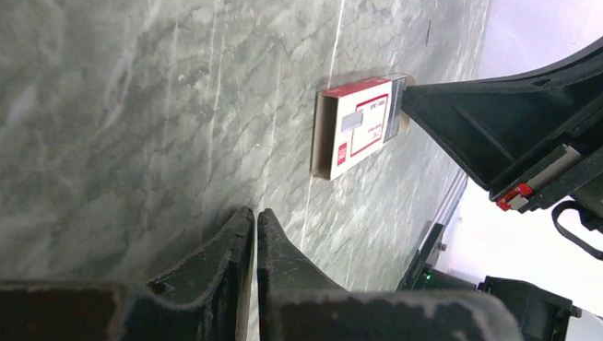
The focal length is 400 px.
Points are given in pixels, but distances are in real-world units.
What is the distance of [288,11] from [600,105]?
16.7 cm

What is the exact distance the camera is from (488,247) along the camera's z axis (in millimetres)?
752

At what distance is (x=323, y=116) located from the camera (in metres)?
0.181

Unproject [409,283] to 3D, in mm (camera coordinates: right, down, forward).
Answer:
(121, 128, 461)

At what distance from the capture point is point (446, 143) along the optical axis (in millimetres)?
254

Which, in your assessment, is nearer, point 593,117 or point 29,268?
point 29,268

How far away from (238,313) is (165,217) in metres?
0.037

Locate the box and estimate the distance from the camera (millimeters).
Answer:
(355, 133), 200 millimeters

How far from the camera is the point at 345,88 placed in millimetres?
192

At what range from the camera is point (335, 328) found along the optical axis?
0.106 feet

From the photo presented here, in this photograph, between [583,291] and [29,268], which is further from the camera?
[583,291]

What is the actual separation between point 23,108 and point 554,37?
2.057ft

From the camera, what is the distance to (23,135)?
2.98 inches

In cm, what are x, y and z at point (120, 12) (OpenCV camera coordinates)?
(-4.1, -3.6, 8.7)

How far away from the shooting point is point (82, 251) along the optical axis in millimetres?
94

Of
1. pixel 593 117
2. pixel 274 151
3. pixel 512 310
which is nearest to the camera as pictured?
pixel 274 151

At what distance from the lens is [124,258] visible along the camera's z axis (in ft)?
0.346
